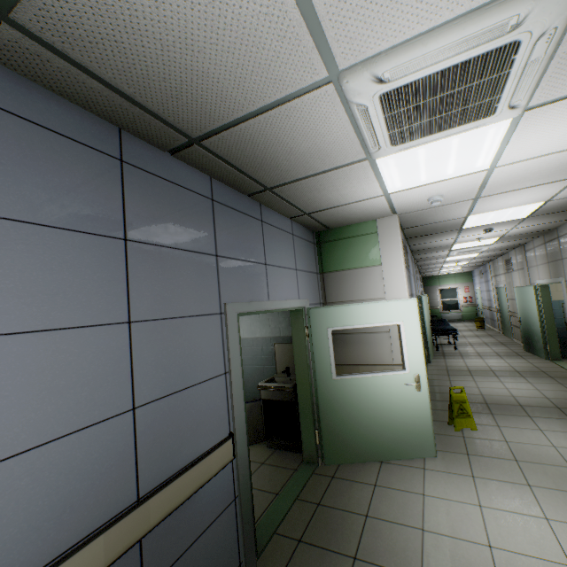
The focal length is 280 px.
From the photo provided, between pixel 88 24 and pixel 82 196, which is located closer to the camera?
pixel 88 24

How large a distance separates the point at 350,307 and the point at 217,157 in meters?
2.51

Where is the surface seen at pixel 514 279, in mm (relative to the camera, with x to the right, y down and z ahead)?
(8039, -139, 9875)

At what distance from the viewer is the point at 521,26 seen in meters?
1.24

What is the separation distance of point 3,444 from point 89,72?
1.66 metres

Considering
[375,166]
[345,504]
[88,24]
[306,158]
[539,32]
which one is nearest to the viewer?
[88,24]

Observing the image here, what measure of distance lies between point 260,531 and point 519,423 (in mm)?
4188

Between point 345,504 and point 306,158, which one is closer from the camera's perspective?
point 306,158

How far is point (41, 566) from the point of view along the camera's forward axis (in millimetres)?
1173

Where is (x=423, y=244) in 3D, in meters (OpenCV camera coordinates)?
(3.42, -0.94, 6.90)

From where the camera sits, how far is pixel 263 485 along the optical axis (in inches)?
134

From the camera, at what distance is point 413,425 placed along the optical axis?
12.0 ft

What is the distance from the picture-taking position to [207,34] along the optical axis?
1.20 metres

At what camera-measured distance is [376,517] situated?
2.75 metres

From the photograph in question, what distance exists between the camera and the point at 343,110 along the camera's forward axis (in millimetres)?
1758

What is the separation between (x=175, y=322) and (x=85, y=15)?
61.0 inches

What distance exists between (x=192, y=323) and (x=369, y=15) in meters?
1.96

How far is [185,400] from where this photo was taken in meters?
1.93

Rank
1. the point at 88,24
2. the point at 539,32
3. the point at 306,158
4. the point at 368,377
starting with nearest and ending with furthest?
the point at 88,24 → the point at 539,32 → the point at 306,158 → the point at 368,377

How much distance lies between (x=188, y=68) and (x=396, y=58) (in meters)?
1.01

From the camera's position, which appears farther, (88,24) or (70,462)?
(70,462)

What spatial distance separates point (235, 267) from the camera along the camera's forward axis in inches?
103

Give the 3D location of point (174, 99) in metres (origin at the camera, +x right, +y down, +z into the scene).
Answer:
(-0.59, -1.00, 1.55)
